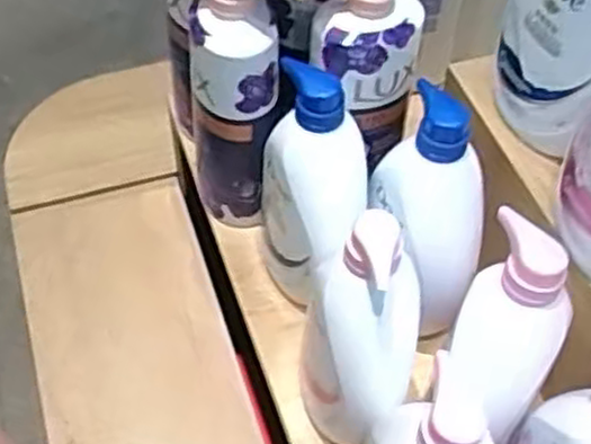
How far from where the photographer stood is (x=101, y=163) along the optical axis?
1000 millimetres

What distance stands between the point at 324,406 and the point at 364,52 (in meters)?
0.27

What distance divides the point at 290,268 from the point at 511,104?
22.0 centimetres

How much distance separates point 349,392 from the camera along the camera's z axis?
0.58m

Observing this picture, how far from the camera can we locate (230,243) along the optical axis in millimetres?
774

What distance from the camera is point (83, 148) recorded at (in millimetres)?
1024

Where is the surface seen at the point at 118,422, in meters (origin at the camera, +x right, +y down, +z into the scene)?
(-0.174, 0.196, 0.802)

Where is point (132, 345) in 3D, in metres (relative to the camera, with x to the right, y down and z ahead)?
(-0.171, 0.129, 0.860)

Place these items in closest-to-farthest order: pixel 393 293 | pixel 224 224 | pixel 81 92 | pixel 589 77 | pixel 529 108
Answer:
pixel 393 293
pixel 589 77
pixel 529 108
pixel 224 224
pixel 81 92

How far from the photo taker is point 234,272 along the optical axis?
756mm

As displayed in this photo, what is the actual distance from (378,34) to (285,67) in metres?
0.09

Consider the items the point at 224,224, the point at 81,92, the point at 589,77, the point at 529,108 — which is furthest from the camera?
the point at 81,92

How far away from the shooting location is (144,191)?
971 millimetres

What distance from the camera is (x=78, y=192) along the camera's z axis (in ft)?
3.18

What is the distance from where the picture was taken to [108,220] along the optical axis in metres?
0.95

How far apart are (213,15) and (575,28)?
26.4 centimetres

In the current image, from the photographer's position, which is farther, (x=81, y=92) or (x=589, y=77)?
(x=81, y=92)

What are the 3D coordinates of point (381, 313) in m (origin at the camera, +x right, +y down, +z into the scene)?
(0.055, 0.059, 0.538)

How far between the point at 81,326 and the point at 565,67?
543 millimetres

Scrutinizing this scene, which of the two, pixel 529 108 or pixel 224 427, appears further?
pixel 224 427

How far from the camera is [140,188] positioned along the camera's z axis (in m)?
0.97

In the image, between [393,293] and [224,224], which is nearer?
[393,293]

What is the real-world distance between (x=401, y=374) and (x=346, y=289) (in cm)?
6.8
